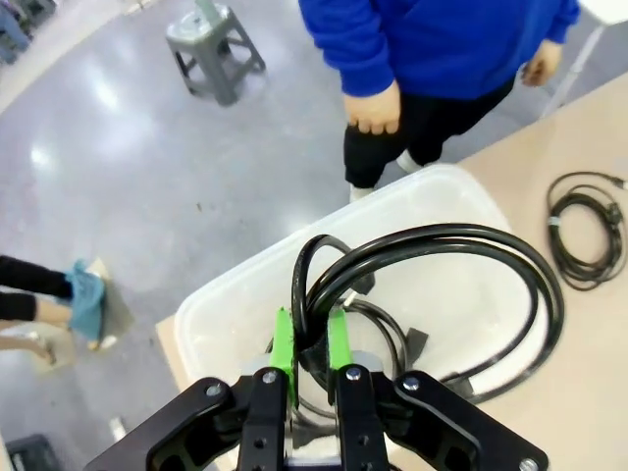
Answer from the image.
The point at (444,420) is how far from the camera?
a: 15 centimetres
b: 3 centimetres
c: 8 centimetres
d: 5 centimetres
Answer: c
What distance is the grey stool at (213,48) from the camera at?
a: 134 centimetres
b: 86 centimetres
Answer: a
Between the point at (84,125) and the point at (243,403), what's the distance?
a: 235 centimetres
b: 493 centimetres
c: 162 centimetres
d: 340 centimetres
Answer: a
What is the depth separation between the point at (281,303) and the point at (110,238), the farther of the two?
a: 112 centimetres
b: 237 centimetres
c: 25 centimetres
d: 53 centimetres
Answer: a
